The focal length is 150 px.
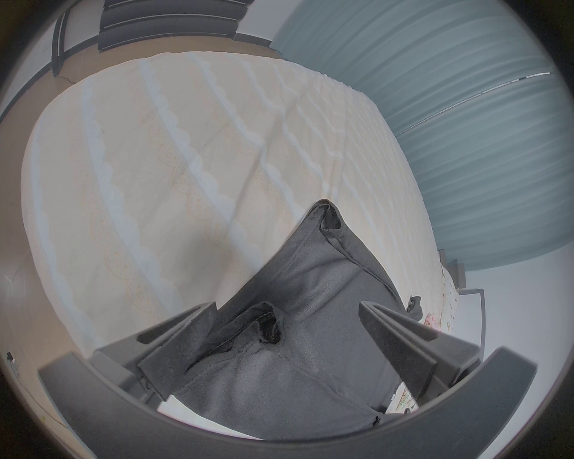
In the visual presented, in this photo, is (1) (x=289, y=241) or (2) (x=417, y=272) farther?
(2) (x=417, y=272)

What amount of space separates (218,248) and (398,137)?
157.2 cm

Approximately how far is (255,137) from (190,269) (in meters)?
0.159

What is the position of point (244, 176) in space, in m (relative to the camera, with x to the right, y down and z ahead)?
(-0.042, -0.054, 0.150)

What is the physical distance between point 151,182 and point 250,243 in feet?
0.336

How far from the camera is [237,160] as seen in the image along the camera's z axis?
150 mm

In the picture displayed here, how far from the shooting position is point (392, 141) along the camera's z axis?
2.310 ft

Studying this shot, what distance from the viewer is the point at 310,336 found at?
14.8 centimetres

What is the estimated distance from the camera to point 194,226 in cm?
11.5

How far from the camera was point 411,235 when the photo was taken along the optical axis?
0.470m

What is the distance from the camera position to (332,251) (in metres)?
0.184

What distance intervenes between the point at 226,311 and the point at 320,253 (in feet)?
0.366

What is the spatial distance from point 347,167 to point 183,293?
0.316m

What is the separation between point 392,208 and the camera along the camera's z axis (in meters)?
0.381

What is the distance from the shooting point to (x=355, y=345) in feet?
0.624

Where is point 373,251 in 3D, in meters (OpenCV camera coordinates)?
(0.161, 0.042, 0.264)

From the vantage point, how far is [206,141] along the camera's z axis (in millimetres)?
135

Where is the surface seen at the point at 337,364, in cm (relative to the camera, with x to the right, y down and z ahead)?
(6.9, 18.3, 16.3)

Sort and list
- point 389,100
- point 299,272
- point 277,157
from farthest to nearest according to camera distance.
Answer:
1. point 389,100
2. point 277,157
3. point 299,272

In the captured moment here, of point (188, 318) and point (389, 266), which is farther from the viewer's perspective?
point (389, 266)

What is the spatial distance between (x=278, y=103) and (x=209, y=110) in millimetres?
121

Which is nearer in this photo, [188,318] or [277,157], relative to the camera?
[188,318]

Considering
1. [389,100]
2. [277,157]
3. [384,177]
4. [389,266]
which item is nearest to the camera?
[277,157]
